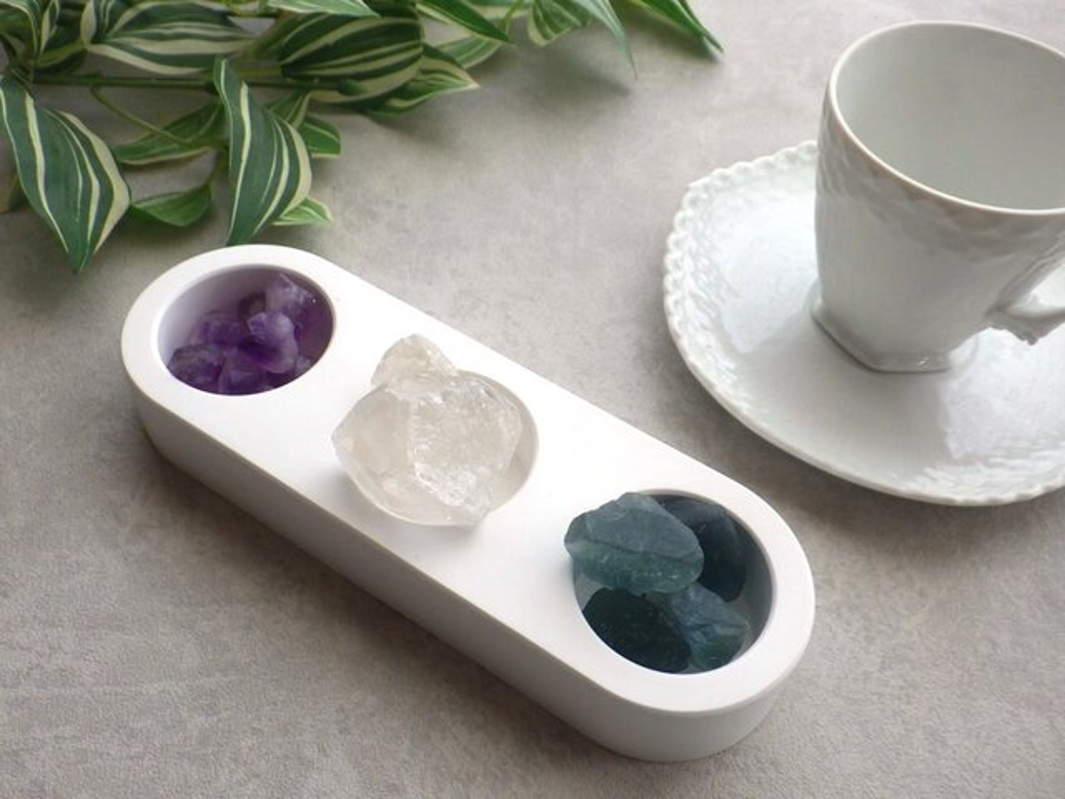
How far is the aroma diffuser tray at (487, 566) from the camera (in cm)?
26.5
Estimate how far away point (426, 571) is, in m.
0.251
